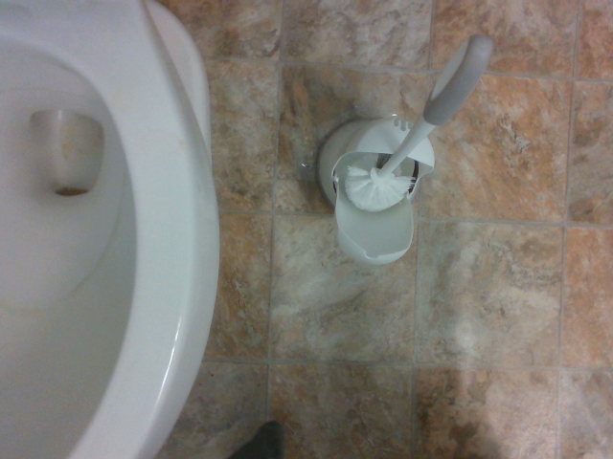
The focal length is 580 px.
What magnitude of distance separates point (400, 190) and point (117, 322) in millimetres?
358

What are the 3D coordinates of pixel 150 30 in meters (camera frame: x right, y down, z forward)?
(-0.109, -0.134, 0.405)

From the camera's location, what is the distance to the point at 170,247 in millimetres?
399

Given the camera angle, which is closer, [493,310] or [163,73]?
[163,73]

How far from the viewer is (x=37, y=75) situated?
0.53 metres

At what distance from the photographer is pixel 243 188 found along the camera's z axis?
2.548ft

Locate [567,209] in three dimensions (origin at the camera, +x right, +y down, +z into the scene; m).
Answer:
(0.353, -0.019, 0.799)

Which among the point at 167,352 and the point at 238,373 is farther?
the point at 238,373

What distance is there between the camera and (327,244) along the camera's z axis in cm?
78.4

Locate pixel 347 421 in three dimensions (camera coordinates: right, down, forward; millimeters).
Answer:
(52, 267, 787)

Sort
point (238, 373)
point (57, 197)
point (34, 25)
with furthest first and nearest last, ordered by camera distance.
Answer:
point (238, 373)
point (57, 197)
point (34, 25)

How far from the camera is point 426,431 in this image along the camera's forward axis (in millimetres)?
794

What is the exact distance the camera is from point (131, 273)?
1.382 ft

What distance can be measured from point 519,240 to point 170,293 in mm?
552

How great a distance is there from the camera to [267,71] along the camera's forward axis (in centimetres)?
77.7

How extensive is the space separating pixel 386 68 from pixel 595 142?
11.93 inches

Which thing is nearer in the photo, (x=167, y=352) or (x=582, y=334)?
(x=167, y=352)

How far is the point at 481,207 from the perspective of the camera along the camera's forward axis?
31.17 inches

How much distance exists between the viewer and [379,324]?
78.8 cm

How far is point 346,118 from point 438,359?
0.35 m

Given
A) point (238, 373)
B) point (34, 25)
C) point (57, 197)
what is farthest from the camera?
point (238, 373)

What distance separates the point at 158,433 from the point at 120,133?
0.21 m

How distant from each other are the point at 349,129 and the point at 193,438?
455mm
